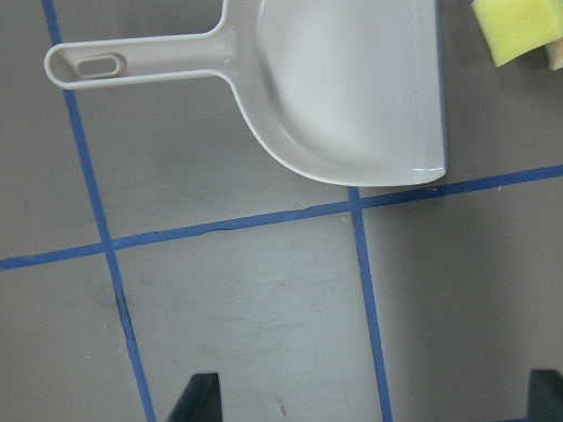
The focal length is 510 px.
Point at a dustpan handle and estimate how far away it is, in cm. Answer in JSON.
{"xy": [129, 60], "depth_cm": 39.0}
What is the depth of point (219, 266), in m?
0.486
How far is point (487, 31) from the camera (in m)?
0.416
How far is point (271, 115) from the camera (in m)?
0.456
